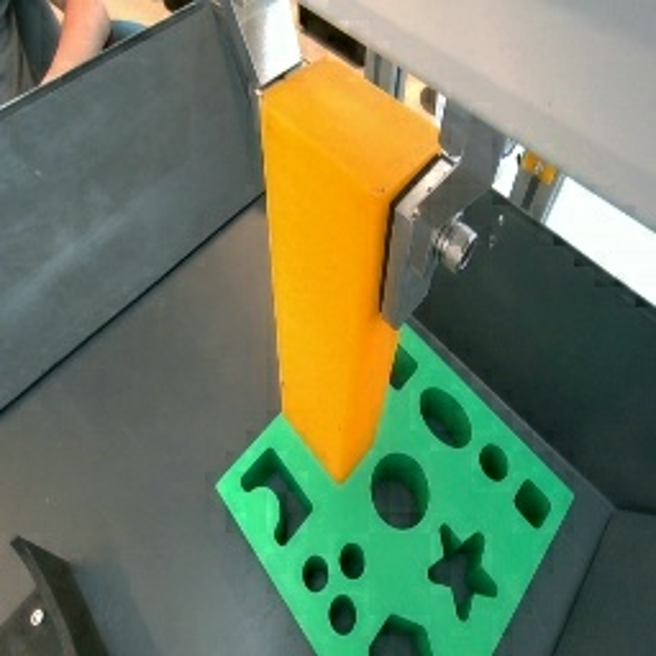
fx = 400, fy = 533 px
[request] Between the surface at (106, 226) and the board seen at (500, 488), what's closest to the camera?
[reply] the board seen at (500, 488)
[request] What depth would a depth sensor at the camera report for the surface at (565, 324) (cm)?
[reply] about 38.5 cm
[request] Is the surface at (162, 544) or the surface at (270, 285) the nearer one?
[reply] the surface at (162, 544)
